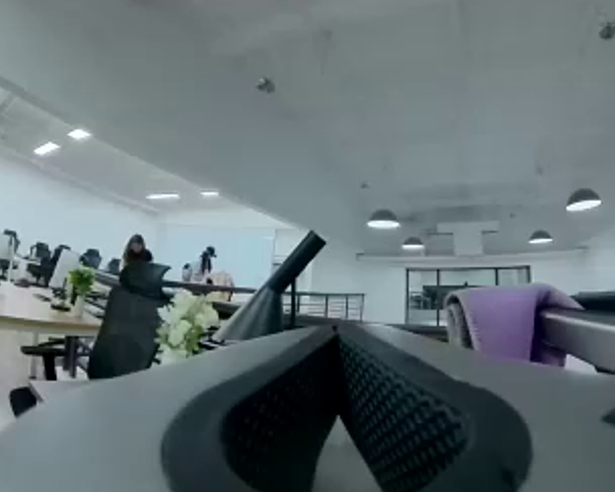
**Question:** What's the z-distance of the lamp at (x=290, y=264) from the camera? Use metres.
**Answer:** About 0.66m from the camera.

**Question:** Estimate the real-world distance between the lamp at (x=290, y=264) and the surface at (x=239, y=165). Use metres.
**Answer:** ~3.52m

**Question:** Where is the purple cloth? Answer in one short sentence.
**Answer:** The purple cloth is draped over a rail on the right.

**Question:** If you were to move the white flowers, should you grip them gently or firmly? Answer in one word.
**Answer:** Gently

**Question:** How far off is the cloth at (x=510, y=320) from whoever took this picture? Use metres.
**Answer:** Its depth is about 0.19m.

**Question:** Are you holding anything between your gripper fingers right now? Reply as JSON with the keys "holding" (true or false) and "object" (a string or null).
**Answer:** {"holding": false, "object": null}

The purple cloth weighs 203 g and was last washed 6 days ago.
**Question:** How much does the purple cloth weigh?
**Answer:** 203 g

